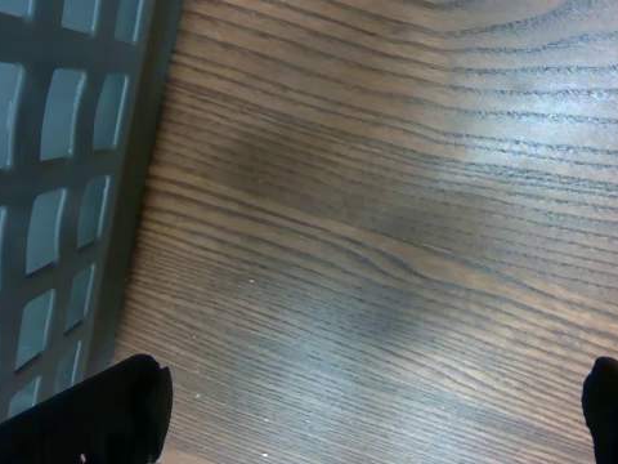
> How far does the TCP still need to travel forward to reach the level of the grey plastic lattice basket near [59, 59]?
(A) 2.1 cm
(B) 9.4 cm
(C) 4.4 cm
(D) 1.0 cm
(C) 4.4 cm
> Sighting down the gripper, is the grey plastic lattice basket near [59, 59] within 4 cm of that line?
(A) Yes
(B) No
(B) No
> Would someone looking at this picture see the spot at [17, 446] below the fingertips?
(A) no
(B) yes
(B) yes
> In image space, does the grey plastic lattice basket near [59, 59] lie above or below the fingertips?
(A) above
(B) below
(A) above
